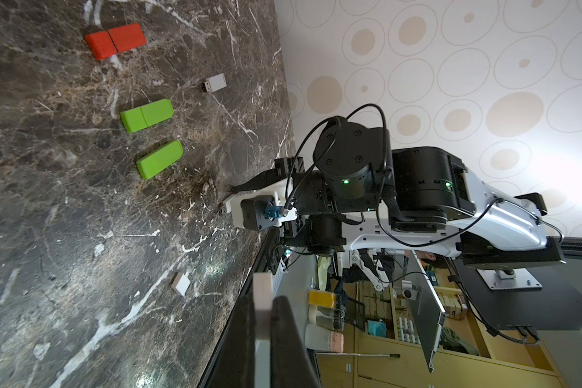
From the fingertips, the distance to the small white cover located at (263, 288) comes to 9mm.
